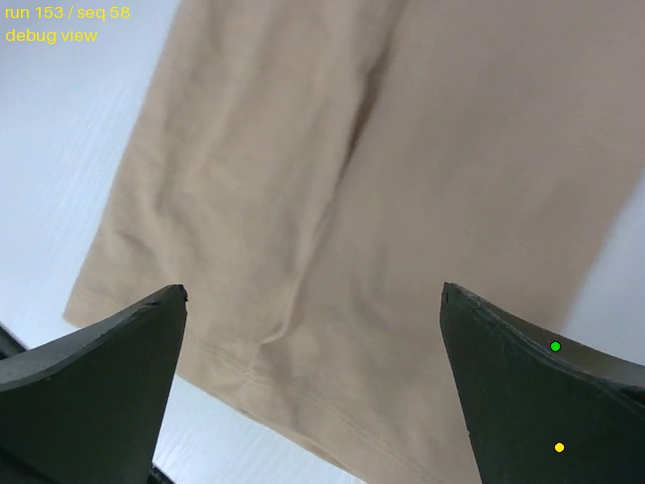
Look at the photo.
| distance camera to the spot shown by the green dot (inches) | 3.6 |
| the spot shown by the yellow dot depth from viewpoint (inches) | 3.0 |
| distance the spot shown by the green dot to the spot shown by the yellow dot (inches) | 0.8 |
